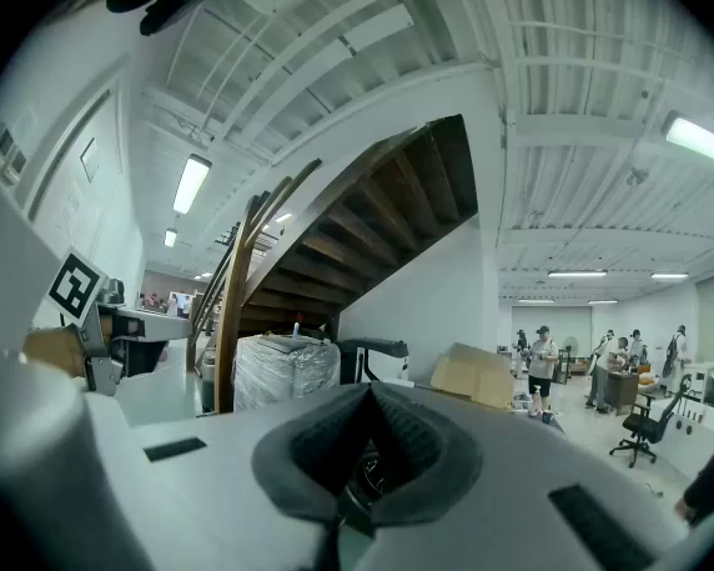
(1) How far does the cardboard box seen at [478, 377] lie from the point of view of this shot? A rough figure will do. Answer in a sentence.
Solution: Along the camera's viewing axis, the cardboard box seen at [478, 377] is 1.0 m out.
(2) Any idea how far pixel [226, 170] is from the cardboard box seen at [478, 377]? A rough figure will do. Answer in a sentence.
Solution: The Euclidean distance from pixel [226, 170] to the cardboard box seen at [478, 377] measures 2.9 m.
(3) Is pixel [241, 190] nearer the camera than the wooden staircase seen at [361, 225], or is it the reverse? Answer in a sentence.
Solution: Weighing pixel [241, 190] against the wooden staircase seen at [361, 225] for camera distance, the nearer is the wooden staircase seen at [361, 225].
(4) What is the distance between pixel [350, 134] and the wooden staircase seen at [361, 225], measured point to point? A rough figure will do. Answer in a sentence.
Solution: The Euclidean distance from pixel [350, 134] to the wooden staircase seen at [361, 225] measures 0.7 m.
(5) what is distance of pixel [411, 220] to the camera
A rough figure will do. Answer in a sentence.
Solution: The estimated depth of pixel [411, 220] from the camera is 1.7 m.
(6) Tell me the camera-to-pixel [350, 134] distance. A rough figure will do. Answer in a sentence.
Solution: In camera coordinates, pixel [350, 134] has a depth of 1.0 m.
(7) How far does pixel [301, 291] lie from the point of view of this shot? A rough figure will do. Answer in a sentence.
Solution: Along the camera's viewing axis, pixel [301, 291] is 1.8 m out.
